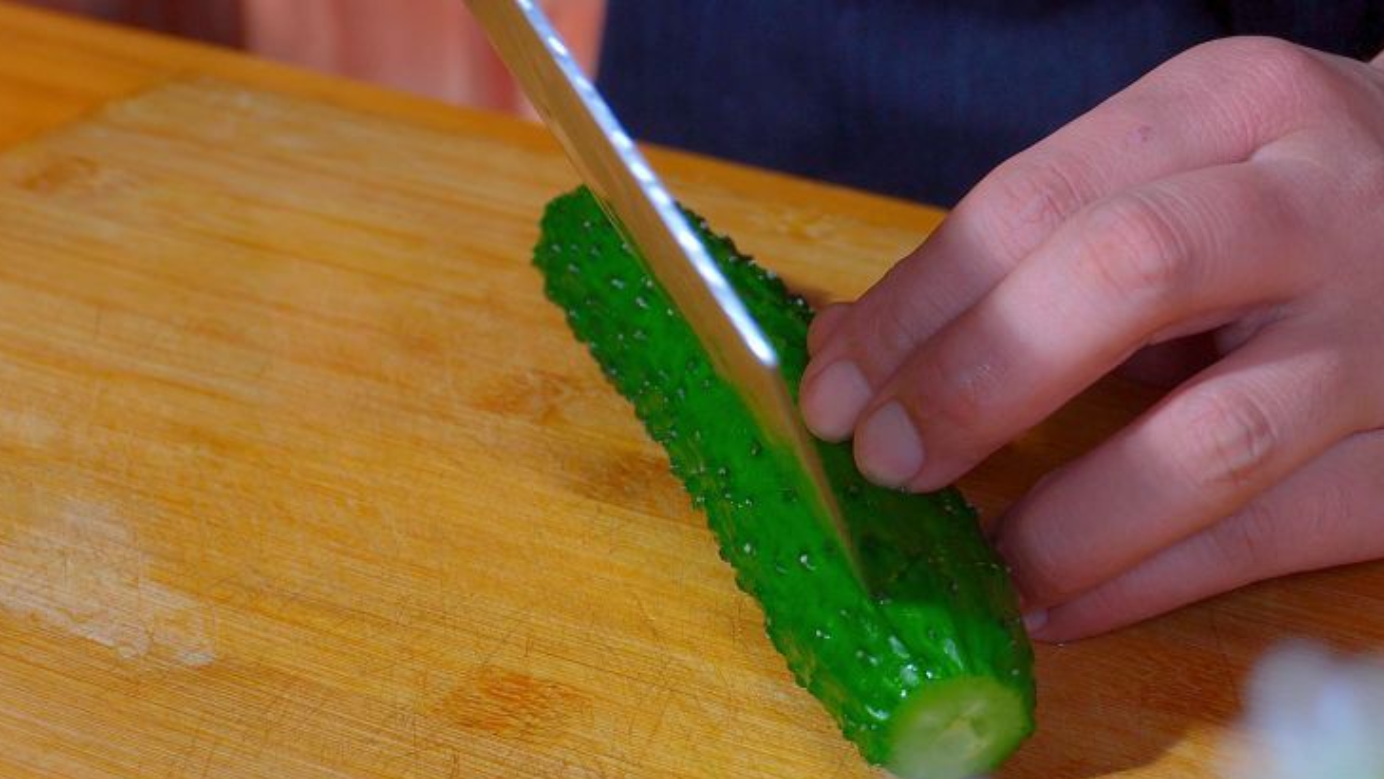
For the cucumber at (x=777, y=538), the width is three centimetres.
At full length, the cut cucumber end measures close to three centimetres.
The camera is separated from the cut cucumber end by fifty-three centimetres.
